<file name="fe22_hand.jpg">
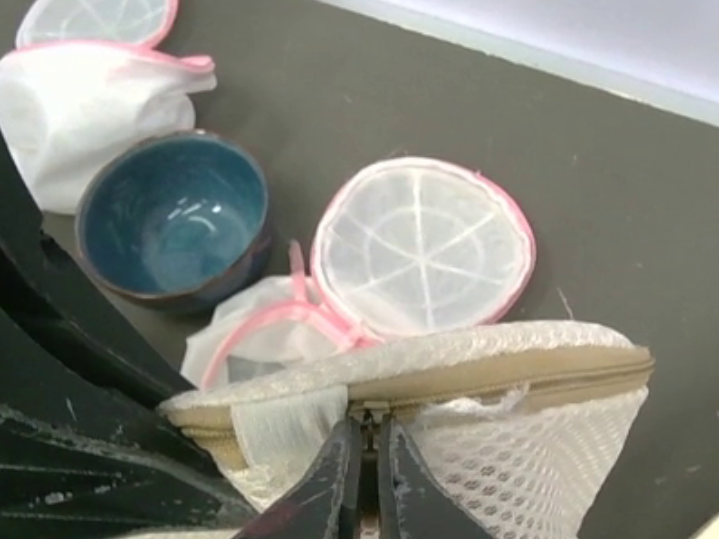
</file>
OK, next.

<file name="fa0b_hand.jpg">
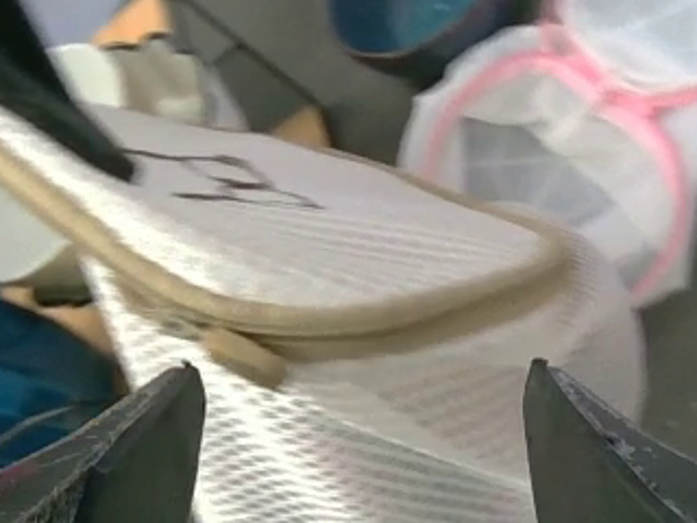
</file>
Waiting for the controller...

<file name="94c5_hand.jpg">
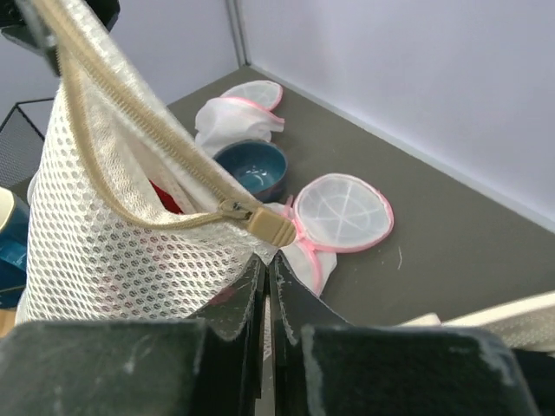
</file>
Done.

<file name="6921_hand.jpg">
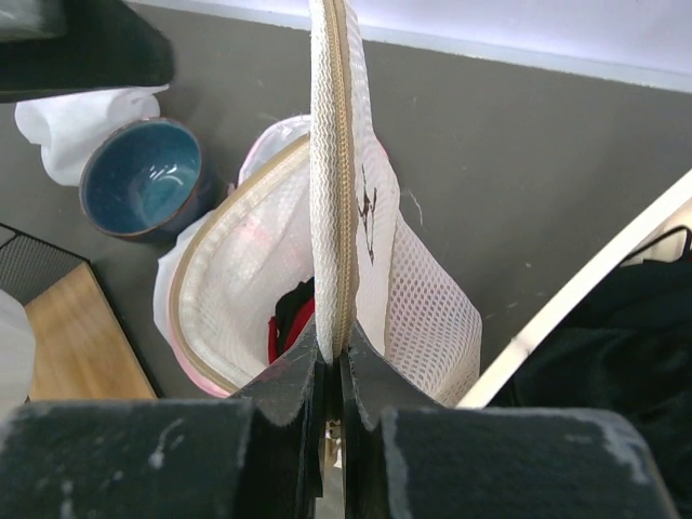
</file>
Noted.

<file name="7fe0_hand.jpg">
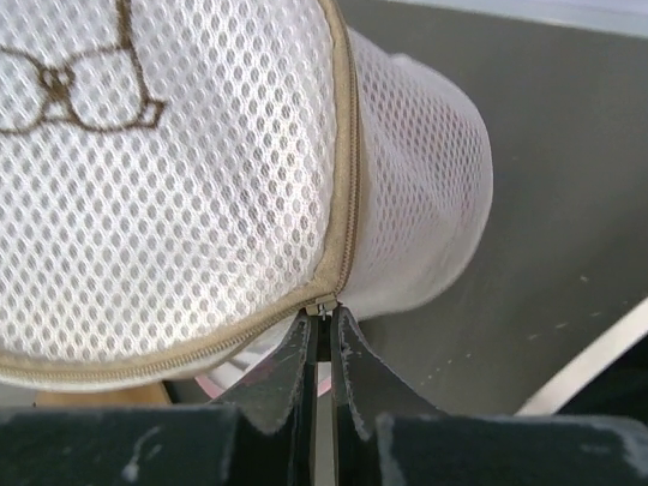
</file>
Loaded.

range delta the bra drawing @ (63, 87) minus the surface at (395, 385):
4.5 cm
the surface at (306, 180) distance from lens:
13.5 cm
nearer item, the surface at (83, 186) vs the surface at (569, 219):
the surface at (83, 186)
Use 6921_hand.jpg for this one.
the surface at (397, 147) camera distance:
46.4 cm
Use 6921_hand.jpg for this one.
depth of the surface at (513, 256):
40.2 cm
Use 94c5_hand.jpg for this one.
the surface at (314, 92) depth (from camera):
82.3 cm
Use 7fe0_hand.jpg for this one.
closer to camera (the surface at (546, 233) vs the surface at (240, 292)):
the surface at (240, 292)
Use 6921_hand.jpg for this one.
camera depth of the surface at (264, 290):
27.0 cm
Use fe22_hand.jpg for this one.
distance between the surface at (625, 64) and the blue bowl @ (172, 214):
38.8 cm
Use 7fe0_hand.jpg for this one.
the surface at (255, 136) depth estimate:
13.6 cm
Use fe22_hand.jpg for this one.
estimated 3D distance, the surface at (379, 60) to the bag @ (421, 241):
19.4 cm
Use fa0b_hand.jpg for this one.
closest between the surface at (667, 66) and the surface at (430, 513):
the surface at (430, 513)
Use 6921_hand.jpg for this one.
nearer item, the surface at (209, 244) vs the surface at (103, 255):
the surface at (209, 244)
